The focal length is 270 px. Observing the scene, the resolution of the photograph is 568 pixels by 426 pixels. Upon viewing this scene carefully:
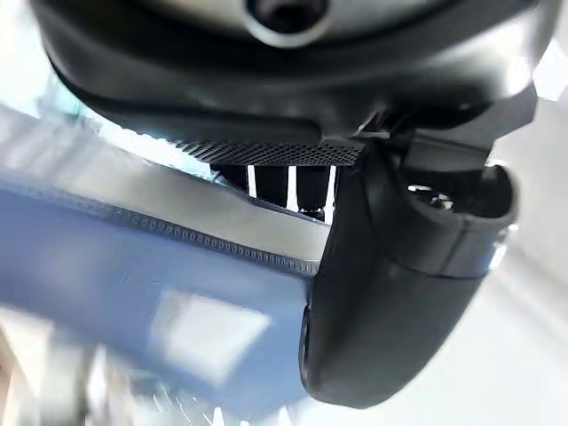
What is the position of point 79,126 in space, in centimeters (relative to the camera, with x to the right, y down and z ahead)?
(-7.4, -3.3, 9.2)

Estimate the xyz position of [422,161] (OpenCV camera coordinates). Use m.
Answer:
(0.029, -0.014, 0.061)

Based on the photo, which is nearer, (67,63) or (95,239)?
(67,63)

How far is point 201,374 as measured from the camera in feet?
0.459

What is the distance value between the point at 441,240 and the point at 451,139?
0.022 metres

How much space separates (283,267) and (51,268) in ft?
0.298

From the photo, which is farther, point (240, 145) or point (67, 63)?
point (240, 145)

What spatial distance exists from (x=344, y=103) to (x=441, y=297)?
0.050 meters

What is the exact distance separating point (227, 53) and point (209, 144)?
0.032m

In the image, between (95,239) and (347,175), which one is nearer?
(347,175)

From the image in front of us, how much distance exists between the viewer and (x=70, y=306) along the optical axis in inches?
4.58

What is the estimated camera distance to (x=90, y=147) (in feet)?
0.295

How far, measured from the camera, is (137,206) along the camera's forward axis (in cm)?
8.7

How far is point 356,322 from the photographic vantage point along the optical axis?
0.073m

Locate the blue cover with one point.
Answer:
(132, 266)

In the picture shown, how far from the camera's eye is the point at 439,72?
0.049m

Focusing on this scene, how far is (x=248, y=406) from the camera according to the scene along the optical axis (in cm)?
15.5

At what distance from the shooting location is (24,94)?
0.541ft
